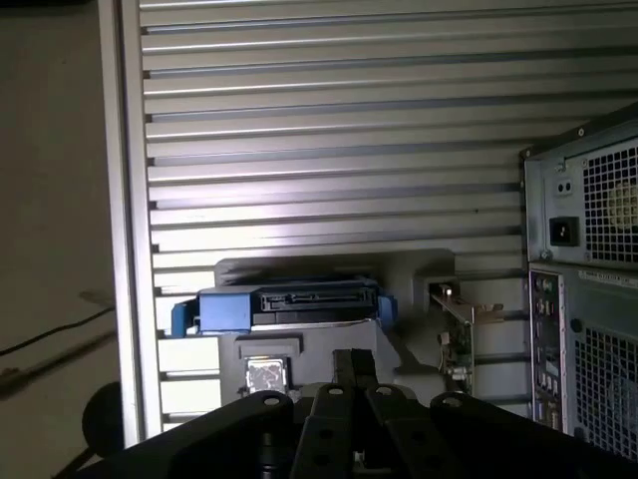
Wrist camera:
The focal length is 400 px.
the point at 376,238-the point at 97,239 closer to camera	The point at 376,238
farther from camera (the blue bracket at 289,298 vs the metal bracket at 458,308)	The metal bracket
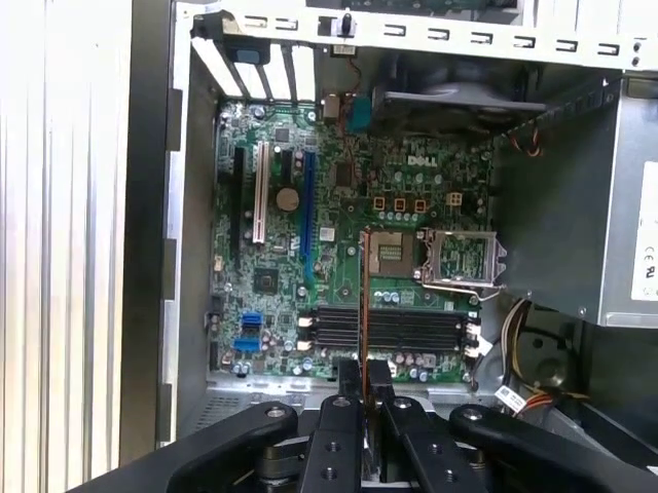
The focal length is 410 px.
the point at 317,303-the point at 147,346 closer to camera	The point at 147,346
